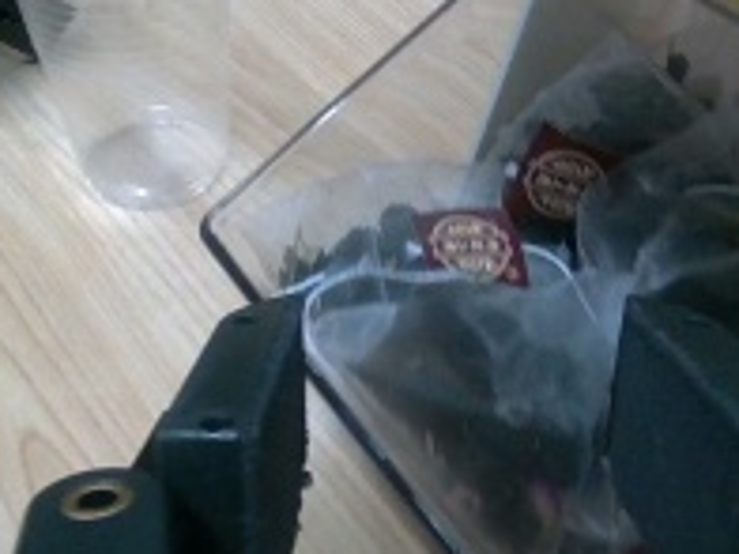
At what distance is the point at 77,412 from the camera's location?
0.21m

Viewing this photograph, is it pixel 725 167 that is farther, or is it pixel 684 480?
pixel 725 167

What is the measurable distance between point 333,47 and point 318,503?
20.4 cm

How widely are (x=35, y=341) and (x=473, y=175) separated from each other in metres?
0.13

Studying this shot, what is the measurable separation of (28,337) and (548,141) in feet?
0.50

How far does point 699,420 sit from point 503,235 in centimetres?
8.2

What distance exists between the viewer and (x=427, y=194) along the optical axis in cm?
16.4

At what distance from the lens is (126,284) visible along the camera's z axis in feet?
0.79

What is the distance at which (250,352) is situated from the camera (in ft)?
0.29

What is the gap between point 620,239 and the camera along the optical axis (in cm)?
14.6

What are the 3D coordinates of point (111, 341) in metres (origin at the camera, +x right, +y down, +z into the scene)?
(-0.072, 0.018, 0.228)

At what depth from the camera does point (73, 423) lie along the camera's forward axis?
0.682ft

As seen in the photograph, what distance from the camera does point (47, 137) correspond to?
0.29m

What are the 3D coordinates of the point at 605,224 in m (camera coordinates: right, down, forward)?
(0.043, -0.009, 0.148)

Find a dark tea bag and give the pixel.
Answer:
(469,378)

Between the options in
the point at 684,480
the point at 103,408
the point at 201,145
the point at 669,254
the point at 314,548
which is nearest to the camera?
the point at 684,480

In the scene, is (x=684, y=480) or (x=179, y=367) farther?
(x=179, y=367)

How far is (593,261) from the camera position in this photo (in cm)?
14.9
